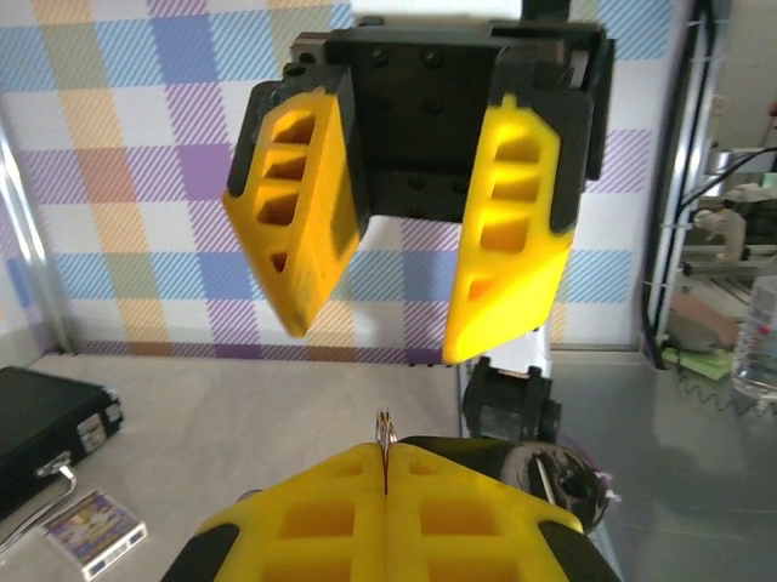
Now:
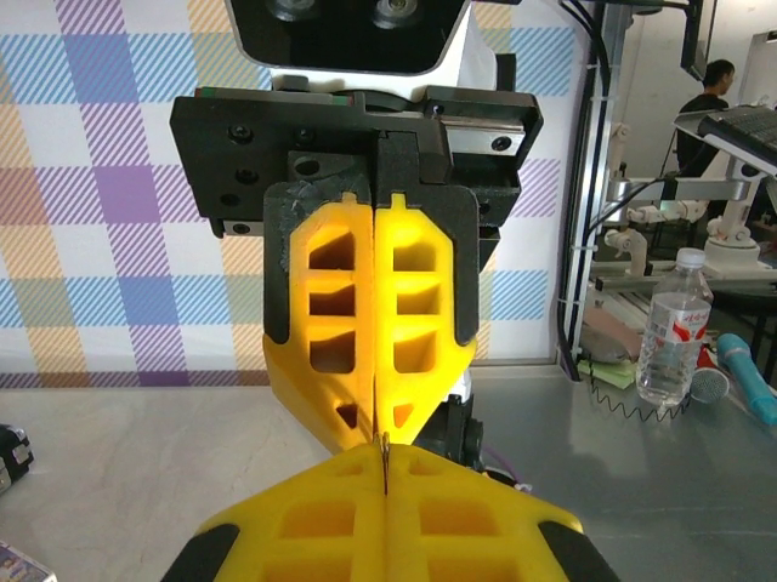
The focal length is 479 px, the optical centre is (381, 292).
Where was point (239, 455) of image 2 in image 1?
[310, 426]
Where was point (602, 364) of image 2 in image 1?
[692, 352]
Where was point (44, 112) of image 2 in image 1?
[134, 94]
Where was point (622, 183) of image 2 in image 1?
[723, 154]
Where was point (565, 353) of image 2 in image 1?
[648, 339]
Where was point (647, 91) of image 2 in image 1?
[748, 60]
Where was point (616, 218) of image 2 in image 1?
[714, 193]
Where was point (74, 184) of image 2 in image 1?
[159, 163]
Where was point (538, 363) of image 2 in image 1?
[618, 349]
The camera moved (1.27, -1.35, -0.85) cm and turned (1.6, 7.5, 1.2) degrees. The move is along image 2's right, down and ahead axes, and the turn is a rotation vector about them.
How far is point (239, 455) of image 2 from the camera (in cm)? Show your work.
Same point in image 1: (310, 426)
Lens distortion: small
With the camera's turn undone = (310, 426) rotated by (-1.6, -7.5, -1.2) degrees = (246, 447)
Parallax in y = 447 − 455 = -8 px, too small to triangulate
Estimated depth ≈ 60.9 cm
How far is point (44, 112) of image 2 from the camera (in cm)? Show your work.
Same point in image 1: (134, 94)
Lens distortion: small
With the camera's turn undone = (134, 94) rotated by (-1.6, -7.5, -1.2) degrees = (47, 100)
Parallax in y = 100 − 112 = -12 px
Pixels from centre = 100 − 292 = -192 px
Depth = (focal length × move down − pixels from centre × move ahead) ÷ parallax = (479 × (-1.35) − (-192) × (-0.85)) ÷ (-12) = (-646.65 − 163.2) ÷ (-12) = -809.85 ÷ (-12) = 67.5 cm
